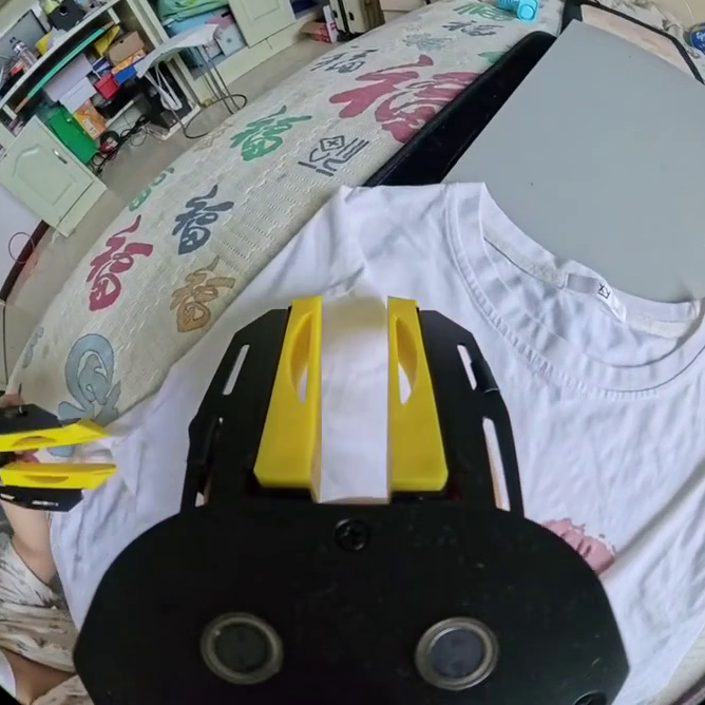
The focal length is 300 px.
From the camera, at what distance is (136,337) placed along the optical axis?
31.5 cm

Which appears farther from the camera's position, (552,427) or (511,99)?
(511,99)

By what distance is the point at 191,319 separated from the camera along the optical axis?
11.68 inches

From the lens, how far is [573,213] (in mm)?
227

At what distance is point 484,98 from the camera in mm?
299

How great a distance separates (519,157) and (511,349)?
0.752 ft

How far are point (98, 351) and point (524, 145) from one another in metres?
0.61

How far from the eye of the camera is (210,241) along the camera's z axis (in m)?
0.33

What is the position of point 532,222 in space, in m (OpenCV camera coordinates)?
(0.172, -0.118, 0.234)

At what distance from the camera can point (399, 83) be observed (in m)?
0.36

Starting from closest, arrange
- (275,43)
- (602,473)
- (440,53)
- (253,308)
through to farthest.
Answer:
(602,473) → (253,308) → (440,53) → (275,43)

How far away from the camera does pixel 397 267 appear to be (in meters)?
0.24

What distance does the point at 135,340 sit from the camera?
0.32 meters

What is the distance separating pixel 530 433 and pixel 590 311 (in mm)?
113

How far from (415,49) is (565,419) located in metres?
0.70

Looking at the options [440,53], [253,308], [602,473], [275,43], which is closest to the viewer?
[602,473]

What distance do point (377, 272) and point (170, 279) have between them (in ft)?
0.86

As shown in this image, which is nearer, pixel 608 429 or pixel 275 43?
pixel 608 429

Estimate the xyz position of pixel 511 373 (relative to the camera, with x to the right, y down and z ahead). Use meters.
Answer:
(0.118, 0.018, 0.205)

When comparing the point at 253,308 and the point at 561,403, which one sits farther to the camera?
the point at 253,308

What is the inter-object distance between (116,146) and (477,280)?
3.17 meters

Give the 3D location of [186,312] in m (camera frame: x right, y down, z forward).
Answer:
(-0.186, -0.040, 0.302)

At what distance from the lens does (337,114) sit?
363 millimetres
